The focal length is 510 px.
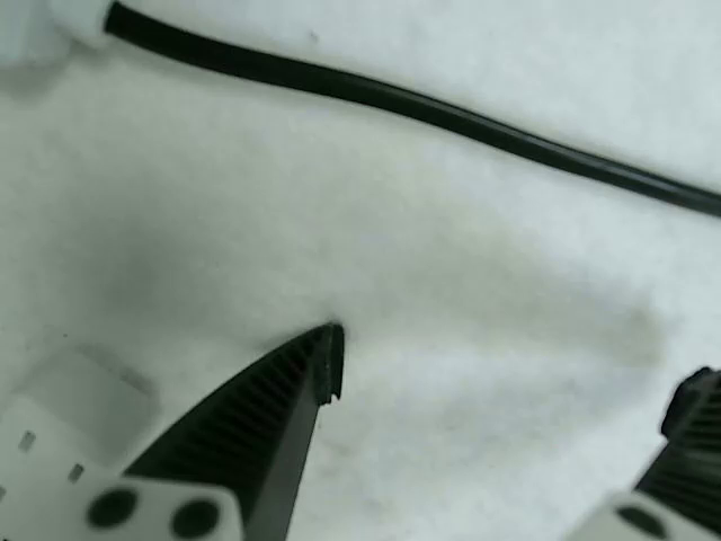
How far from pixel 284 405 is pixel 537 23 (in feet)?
0.343

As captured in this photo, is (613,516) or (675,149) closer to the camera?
(613,516)

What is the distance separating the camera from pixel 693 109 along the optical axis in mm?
126

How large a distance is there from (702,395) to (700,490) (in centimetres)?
3.2

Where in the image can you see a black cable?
(394, 100)

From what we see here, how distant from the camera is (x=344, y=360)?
5.92 inches

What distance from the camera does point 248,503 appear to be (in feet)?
0.257

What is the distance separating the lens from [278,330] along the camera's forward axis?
0.514ft

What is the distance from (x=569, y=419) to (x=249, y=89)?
137mm

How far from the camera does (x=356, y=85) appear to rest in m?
0.126

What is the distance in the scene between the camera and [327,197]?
0.458 feet

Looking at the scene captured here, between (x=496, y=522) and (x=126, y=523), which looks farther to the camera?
(x=496, y=522)

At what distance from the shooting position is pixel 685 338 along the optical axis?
14.9 cm

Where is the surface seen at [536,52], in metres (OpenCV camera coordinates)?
(0.044, -0.051, 0.124)

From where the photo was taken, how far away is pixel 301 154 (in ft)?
0.444

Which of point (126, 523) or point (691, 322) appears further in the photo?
point (691, 322)

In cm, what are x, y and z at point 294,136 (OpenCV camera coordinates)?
(-1.5, -3.3, 13.4)

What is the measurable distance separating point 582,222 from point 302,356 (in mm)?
83
